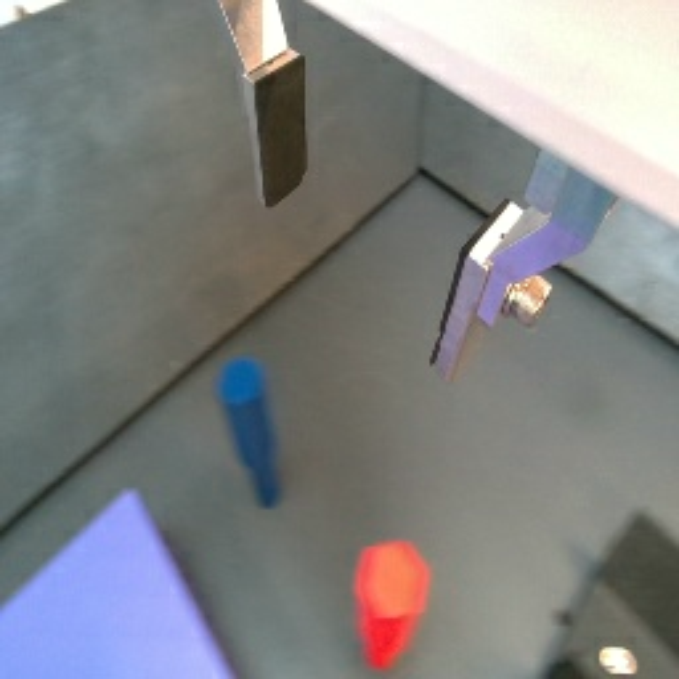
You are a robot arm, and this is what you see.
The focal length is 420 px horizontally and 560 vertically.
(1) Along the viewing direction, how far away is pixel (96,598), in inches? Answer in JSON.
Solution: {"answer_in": 7.9}
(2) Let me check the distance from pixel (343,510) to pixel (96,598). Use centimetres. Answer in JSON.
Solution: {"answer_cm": 14.3}
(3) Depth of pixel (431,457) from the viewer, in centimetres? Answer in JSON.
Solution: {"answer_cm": 29.1}
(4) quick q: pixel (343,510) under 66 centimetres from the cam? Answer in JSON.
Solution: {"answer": true}
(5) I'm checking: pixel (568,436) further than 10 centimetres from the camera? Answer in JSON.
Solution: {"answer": true}
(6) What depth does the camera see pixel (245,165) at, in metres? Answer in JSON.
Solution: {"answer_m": 0.347}
